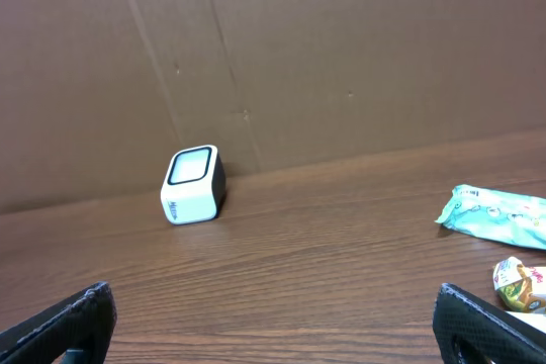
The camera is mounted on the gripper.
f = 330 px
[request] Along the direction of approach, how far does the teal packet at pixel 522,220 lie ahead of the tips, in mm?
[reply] 204 millimetres.
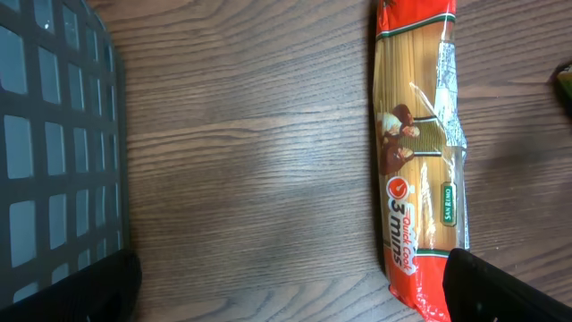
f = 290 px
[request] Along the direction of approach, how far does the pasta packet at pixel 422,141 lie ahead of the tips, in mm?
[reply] 138 millimetres.
